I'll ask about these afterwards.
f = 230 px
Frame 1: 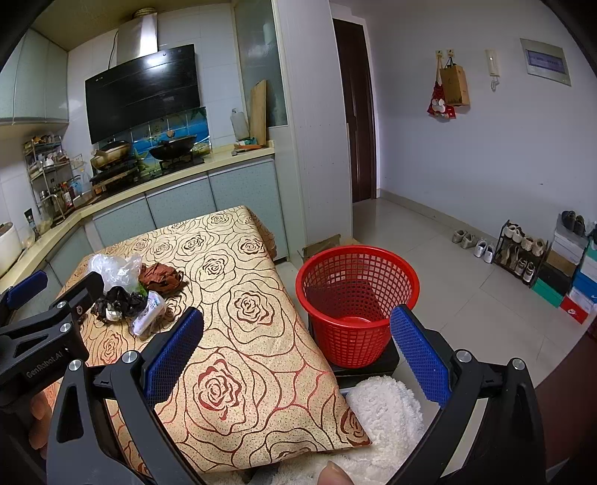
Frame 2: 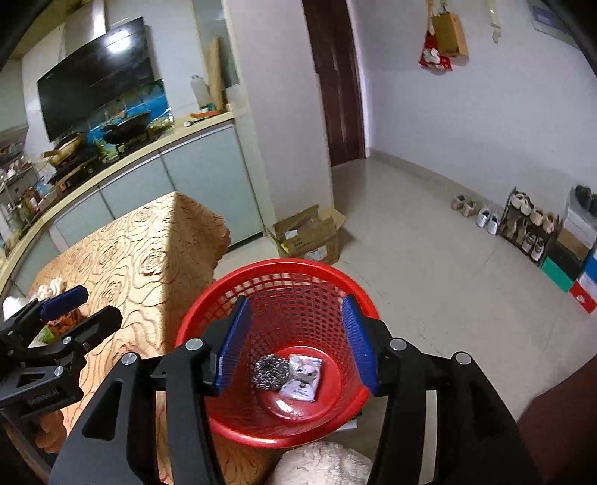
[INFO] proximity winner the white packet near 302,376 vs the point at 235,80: the white packet near 302,376
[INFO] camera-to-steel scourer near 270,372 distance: 0.296 m
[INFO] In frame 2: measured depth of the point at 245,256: 1.331 m
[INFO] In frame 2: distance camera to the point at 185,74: 1.070 m
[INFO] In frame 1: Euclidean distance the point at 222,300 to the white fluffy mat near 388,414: 0.325 m
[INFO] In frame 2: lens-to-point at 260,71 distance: 0.663 m
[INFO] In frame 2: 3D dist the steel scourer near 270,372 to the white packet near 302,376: 0.046 m
